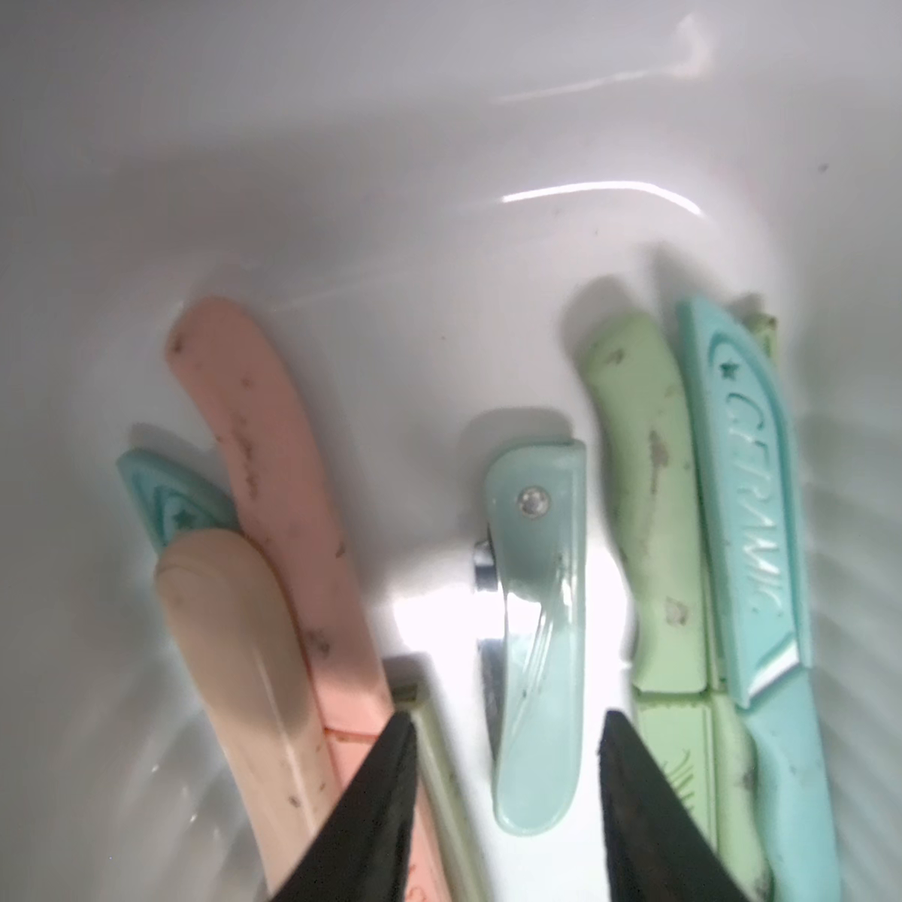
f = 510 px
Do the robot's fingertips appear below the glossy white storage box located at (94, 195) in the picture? Yes
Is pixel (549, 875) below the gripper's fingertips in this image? Yes
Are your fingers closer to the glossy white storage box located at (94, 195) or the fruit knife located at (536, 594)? The fruit knife
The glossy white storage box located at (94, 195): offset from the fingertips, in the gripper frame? Left 7.2 cm, then up 8.6 cm, then forward 3.6 cm
